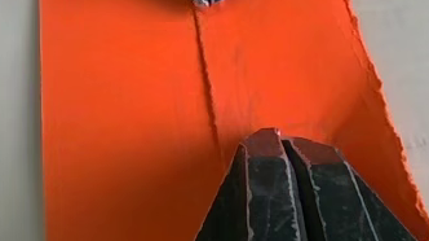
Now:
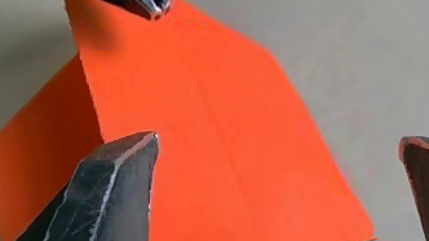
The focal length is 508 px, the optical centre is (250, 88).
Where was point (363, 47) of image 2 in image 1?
out of view
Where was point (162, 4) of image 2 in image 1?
moved
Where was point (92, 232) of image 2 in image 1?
on the gripper
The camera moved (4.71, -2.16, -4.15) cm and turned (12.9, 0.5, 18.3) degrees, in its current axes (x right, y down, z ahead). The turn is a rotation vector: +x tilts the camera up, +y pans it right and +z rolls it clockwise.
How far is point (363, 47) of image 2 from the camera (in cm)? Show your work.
In image 1: out of view, so can't triangulate
Depth: about 19.1 cm
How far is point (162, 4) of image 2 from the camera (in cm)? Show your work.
In image 1: it moved, so can't triangulate
Depth: about 13.8 cm
